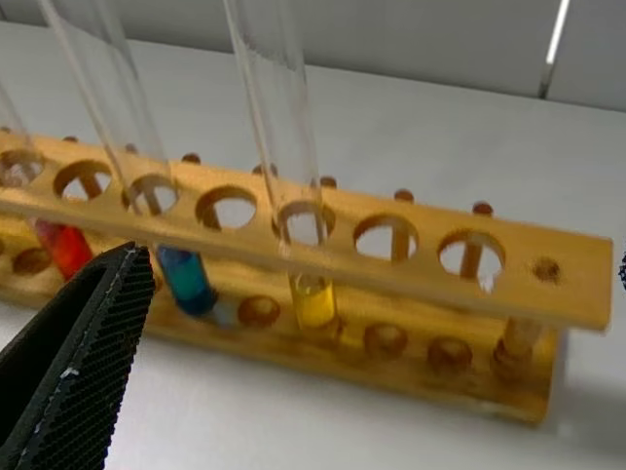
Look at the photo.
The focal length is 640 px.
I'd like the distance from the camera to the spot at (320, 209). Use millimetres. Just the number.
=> 220
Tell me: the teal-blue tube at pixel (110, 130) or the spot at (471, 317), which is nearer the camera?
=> teal-blue tube at pixel (110, 130)
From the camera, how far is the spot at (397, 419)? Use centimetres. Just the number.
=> 26.6
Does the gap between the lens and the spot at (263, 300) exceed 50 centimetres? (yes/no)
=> No.
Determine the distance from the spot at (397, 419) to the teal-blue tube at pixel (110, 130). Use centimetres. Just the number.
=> 16.2
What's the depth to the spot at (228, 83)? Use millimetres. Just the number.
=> 427
